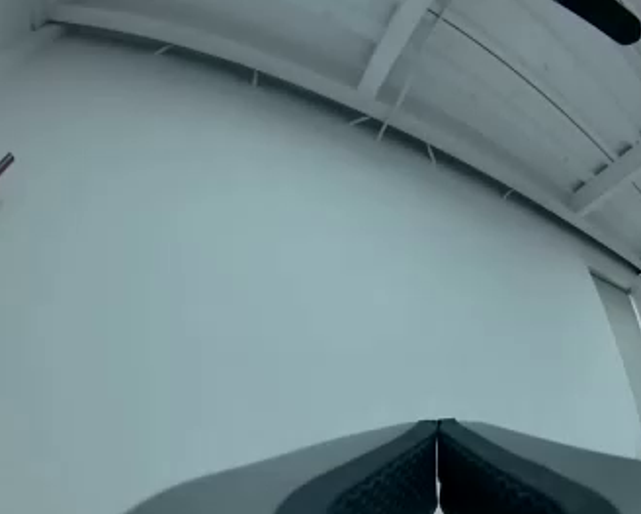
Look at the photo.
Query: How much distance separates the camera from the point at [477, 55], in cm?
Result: 130.4 centimeters
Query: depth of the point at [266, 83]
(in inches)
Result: 64.2 inches
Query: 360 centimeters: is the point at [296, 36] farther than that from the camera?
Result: no
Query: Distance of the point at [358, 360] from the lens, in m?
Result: 0.922 meters
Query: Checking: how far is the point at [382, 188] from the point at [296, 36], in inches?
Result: 38.3 inches
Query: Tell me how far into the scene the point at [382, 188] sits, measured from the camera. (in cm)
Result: 143.4 centimeters
